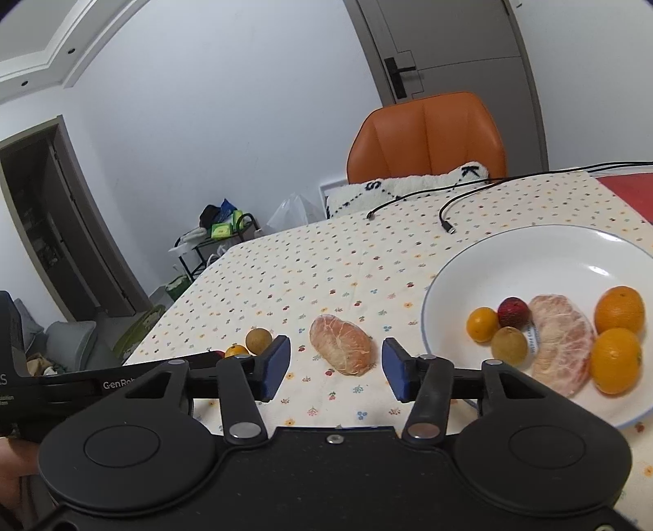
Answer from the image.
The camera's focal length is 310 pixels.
The fruit-filled white plate at column 531, row 253 doesn't move. Which way, right or left, does the peeled pomelo segment at column 340, row 344 need to travel in the image to reach it?
A: left
B: right
B
Using the peeled pomelo segment at column 340, row 344 as the anchor, which vertical direction in the image is the fruit-filled white plate at column 531, row 253? Pick up or down.
A: down
B: up
B
Is the peeled pomelo segment at column 340, row 344 too broad to fit between fingers with a 0.09 m opening?
A: No
B: Yes
A
